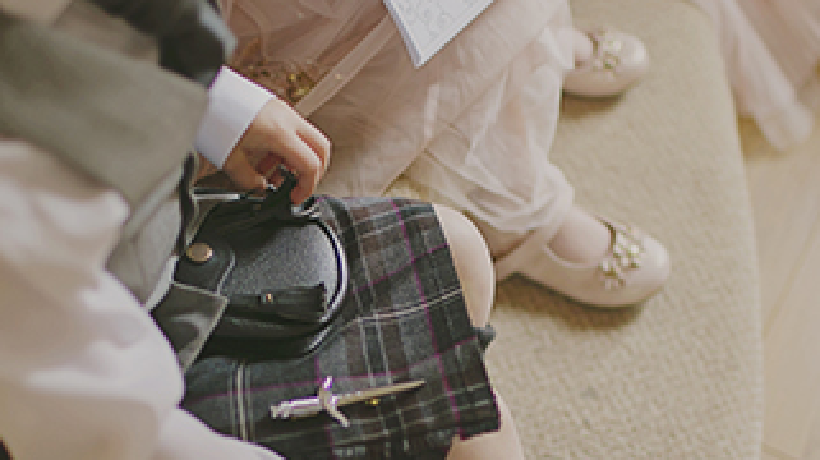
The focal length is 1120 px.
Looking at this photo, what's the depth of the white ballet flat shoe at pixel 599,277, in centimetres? 108.2 centimetres.
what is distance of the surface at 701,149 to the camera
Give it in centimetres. 120.2 centimetres.
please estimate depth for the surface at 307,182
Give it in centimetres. 82.7 centimetres.
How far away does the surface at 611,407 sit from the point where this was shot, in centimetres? 107.4 centimetres.
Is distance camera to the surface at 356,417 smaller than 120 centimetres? Yes.
